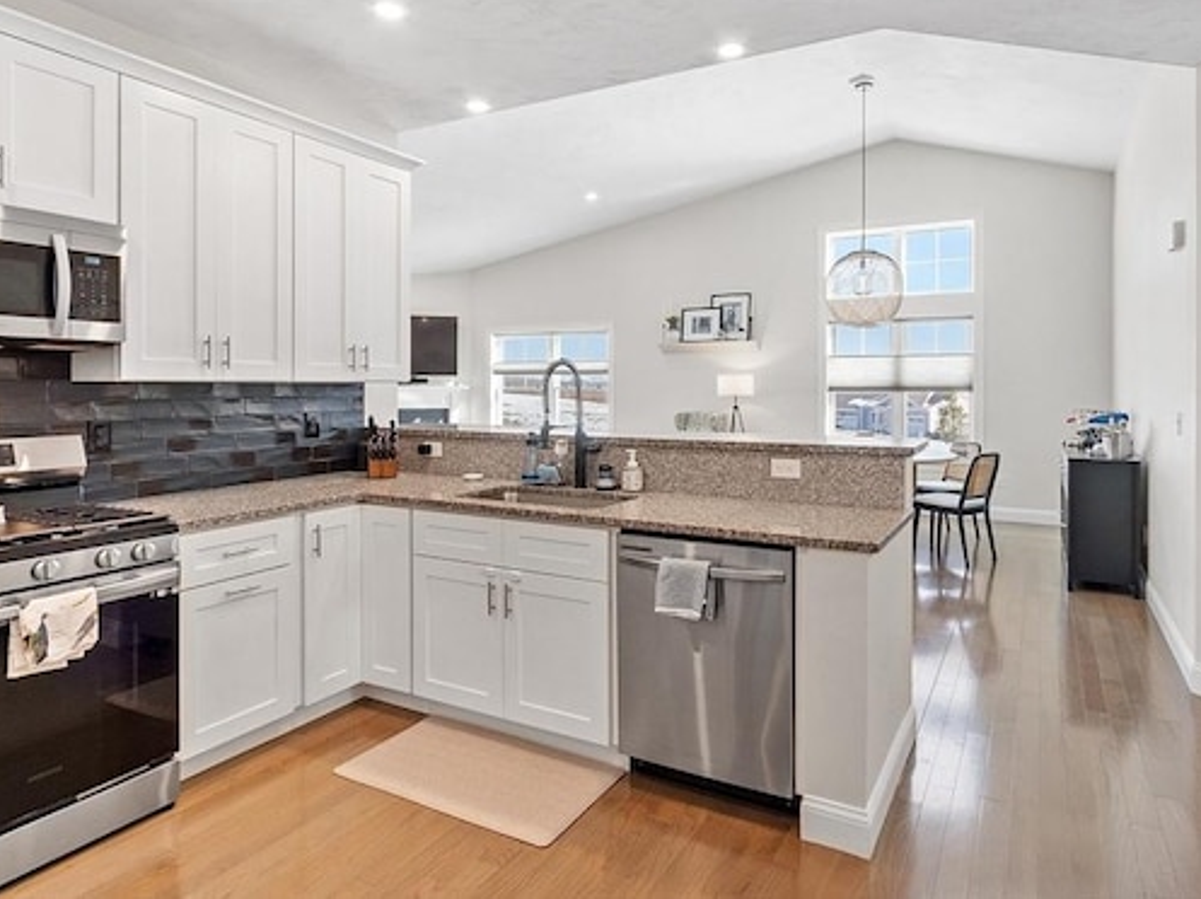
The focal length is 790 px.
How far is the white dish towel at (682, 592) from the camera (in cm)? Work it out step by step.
Edge pixels: (682, 558), (682, 619)
Real span: about 19.6 cm
Apparent span = 619 - 558 = 61 px
Depth = focal length * real span / apparent span = 790 * 19.6 / 61 = 253.8 cm
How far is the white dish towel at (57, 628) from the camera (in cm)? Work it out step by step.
Edge pixels: (8, 633), (99, 633)
Real span: about 24.8 cm
Apparent span = 99 - 8 = 91 px
Depth = focal length * real span / apparent span = 790 * 24.8 / 91 = 215.3 cm
